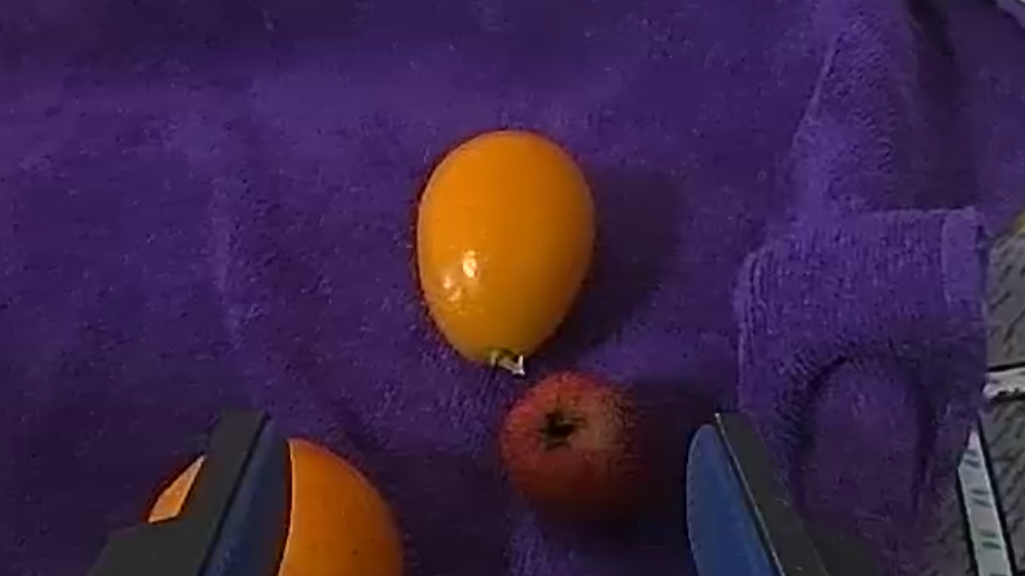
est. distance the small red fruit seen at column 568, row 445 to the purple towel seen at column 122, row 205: 5.2 in
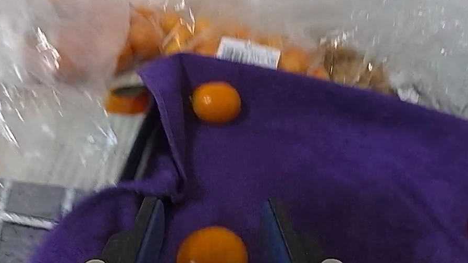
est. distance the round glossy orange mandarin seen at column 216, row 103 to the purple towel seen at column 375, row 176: 5.4 in
